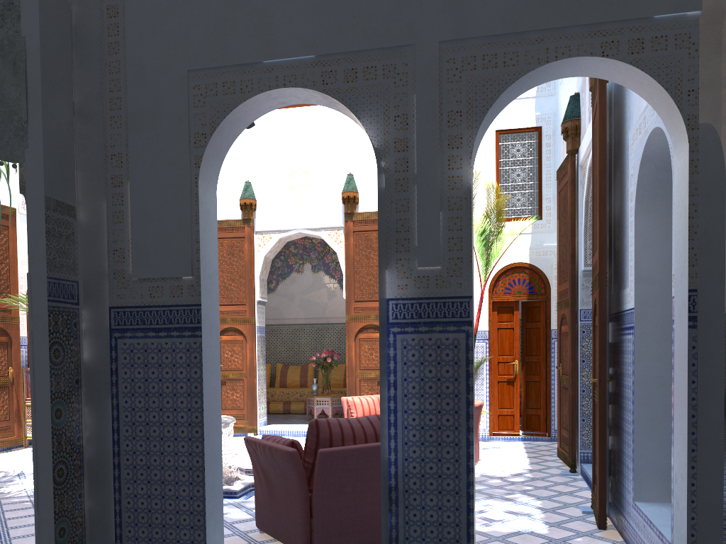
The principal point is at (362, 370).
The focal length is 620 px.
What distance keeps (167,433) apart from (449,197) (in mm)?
1395

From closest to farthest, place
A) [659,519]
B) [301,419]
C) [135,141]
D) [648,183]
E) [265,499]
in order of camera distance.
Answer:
[135,141] < [659,519] < [648,183] < [265,499] < [301,419]

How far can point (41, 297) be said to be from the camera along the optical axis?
2.21 metres

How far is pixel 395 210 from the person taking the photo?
87.4 inches

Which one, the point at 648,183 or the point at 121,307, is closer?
the point at 121,307

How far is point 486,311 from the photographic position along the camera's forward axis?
21.9ft

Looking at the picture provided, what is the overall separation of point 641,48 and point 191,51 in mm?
1600

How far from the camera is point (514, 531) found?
11.2 feet

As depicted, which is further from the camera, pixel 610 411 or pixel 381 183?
pixel 610 411

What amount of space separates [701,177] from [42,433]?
2.57m

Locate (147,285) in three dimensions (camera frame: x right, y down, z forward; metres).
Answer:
(-0.85, -0.33, 2.44)

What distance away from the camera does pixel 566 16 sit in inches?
81.6

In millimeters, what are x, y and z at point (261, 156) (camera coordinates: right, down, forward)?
(-1172, -2457, 7152)

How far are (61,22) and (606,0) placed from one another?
201 centimetres

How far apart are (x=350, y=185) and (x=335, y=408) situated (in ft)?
9.05

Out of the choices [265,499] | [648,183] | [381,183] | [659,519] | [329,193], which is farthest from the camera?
[329,193]

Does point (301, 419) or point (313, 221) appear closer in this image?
point (313, 221)

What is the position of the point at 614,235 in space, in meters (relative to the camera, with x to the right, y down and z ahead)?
(1.41, -0.75, 3.47)

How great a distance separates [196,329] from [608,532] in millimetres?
2443

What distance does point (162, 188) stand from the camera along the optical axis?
240cm

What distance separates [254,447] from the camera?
3280mm

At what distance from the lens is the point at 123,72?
2423 millimetres

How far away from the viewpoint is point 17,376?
21.3ft
